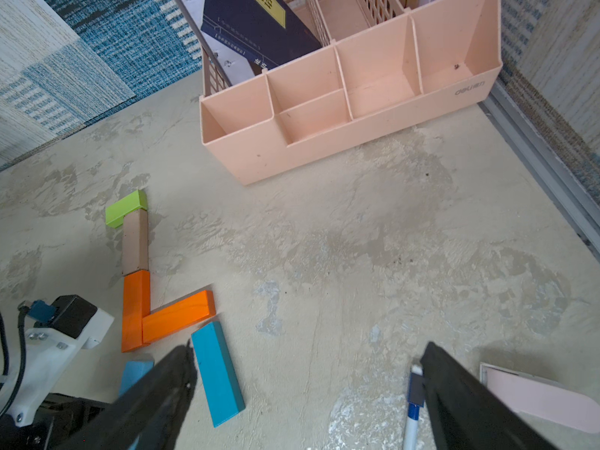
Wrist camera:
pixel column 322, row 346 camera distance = 26.2 cm.
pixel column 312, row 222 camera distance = 31.3 cm.
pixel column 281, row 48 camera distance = 31.3 cm.
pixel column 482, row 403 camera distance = 6.6 cm.
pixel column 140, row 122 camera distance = 48.5 cm.
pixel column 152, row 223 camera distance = 38.6 cm.
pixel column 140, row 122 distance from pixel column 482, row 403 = 59.1 cm.
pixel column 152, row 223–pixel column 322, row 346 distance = 30.0 cm.
